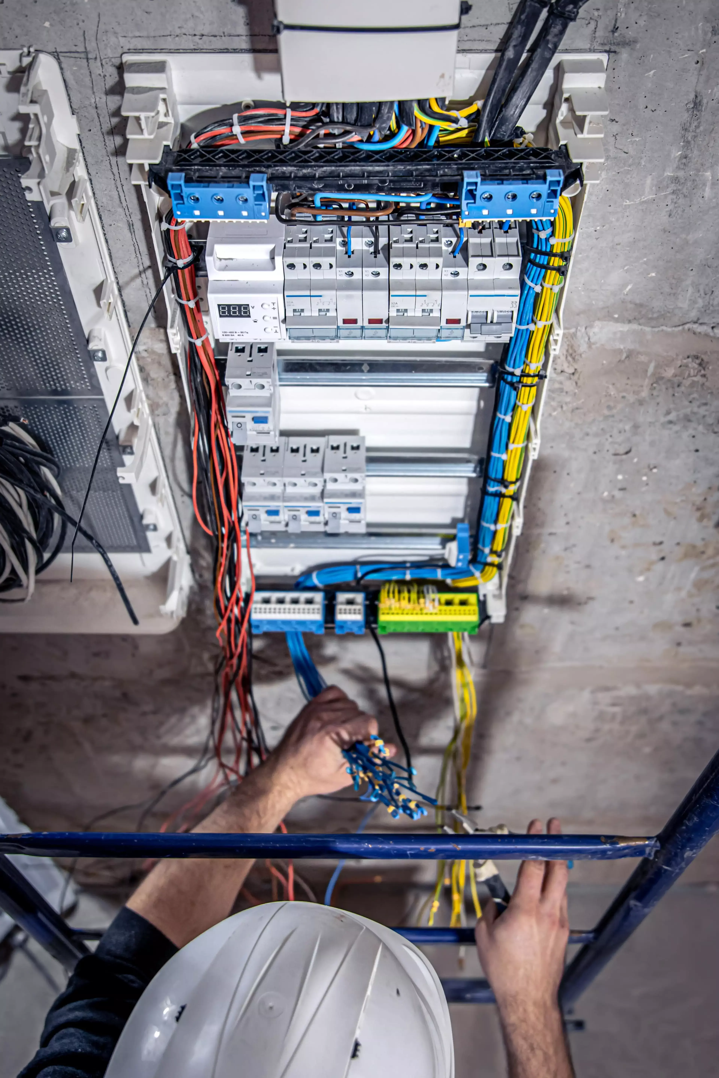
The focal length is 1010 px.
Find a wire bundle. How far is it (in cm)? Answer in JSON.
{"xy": [220, 528], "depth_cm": 86.3}
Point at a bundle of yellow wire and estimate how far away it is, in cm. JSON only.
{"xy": [528, 383], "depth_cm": 75.7}
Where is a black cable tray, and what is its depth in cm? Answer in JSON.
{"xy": [362, 167], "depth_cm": 66.3}
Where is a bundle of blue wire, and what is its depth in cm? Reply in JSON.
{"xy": [510, 388], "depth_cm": 76.0}
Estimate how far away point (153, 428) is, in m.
0.835
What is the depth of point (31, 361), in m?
0.763
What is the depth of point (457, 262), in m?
0.698
